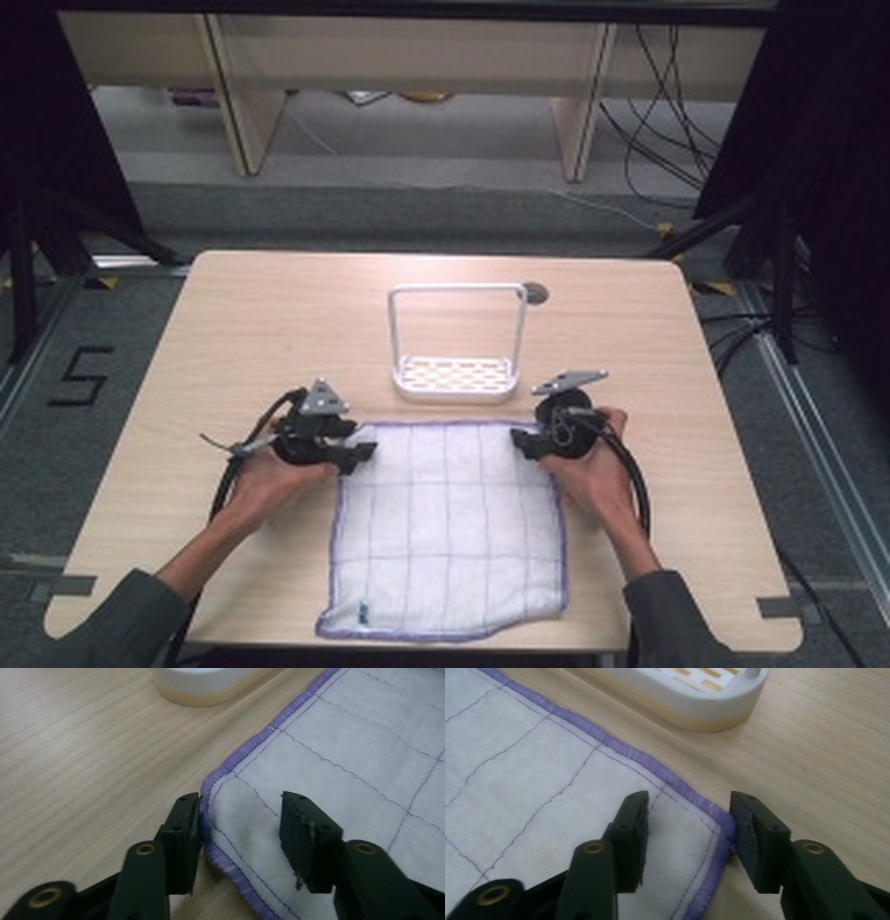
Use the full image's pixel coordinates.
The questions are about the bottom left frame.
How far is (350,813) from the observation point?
0.385 feet

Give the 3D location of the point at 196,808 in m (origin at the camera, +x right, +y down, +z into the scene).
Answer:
(-0.010, 0.005, 0.090)

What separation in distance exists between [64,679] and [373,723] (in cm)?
21.7

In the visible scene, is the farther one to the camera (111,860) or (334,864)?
(111,860)

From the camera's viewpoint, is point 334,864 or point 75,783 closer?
point 334,864

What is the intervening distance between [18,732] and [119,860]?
0.361ft

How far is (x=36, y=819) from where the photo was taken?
0.373 feet

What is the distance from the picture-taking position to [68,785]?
123 mm

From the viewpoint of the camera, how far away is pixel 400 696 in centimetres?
16.0

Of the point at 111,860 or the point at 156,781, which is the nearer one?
the point at 111,860

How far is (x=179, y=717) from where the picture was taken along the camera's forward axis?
148 millimetres

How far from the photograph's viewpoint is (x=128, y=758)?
132mm

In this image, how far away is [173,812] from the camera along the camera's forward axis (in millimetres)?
82

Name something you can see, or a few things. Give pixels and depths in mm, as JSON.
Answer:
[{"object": "cloth", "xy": [340, 747], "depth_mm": 138}]

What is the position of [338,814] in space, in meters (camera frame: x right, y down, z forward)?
(0.060, 0.010, 0.117)

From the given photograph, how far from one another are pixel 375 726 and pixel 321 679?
0.168 feet

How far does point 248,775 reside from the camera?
12.7cm

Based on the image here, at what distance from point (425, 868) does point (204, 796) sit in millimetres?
109
